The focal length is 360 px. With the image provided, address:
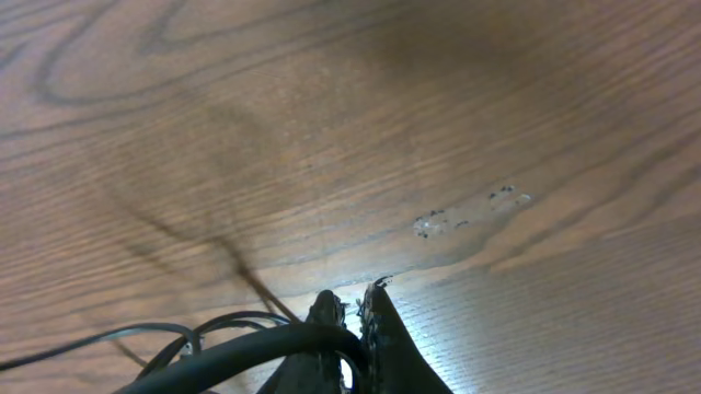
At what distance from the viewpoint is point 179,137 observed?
0.899 feet

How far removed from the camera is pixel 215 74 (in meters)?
0.268

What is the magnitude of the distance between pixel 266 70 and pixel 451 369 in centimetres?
25.7

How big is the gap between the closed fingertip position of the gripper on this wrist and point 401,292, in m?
0.171

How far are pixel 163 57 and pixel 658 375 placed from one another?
1.379 feet

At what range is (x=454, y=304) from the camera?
0.253m

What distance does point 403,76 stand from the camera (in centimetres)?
25.0

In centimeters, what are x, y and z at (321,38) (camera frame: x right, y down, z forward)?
(-1.9, -11.3, 25.6)

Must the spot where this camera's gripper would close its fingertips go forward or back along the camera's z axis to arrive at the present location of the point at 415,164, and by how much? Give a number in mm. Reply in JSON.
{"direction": "forward", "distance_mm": 157}

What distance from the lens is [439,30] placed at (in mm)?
245

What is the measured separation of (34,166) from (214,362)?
1.099ft

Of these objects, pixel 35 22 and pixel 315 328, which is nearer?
pixel 315 328

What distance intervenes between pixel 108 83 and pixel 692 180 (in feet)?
1.392

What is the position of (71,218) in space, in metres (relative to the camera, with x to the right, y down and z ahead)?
(-0.227, 0.019, 0.290)

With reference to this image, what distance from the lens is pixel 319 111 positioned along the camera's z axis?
259 millimetres

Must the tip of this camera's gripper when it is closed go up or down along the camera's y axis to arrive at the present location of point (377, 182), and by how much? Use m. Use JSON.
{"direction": "up", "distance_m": 0.044}

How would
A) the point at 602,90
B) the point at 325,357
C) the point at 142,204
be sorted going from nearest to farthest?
the point at 325,357 < the point at 602,90 < the point at 142,204

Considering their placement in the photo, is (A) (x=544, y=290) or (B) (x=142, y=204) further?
(B) (x=142, y=204)

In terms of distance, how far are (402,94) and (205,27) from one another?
0.157 m

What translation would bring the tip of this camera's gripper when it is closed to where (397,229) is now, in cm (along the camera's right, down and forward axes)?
(3.6, -1.0, 16.1)

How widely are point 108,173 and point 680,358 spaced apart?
17.13 inches

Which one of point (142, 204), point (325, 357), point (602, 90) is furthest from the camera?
point (142, 204)

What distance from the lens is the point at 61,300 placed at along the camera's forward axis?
0.295 metres

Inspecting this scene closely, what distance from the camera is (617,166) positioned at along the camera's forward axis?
0.235 metres

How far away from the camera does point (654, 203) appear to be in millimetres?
233

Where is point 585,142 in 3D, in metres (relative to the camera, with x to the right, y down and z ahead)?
(0.160, -0.035, 0.236)

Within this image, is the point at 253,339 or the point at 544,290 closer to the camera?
the point at 253,339
